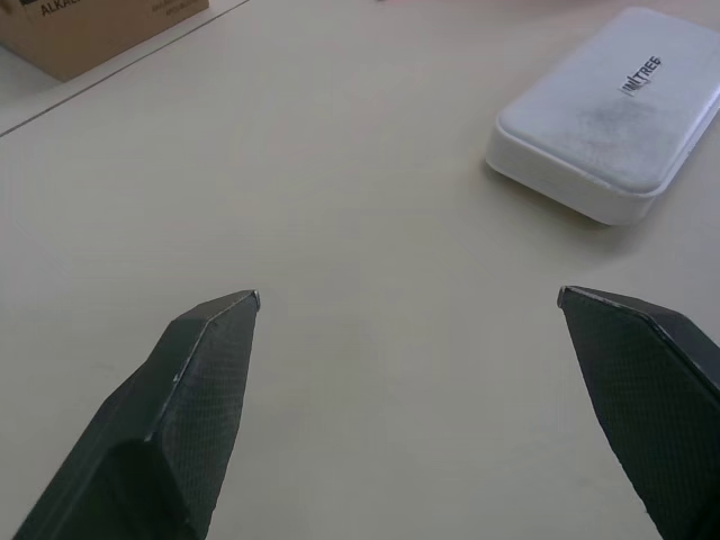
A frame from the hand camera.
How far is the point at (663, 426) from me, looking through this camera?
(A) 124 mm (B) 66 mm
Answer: B
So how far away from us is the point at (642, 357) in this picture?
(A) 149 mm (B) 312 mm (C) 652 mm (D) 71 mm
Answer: D
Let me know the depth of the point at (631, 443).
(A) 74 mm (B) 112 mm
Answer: A
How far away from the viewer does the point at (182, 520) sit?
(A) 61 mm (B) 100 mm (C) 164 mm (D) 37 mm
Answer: A
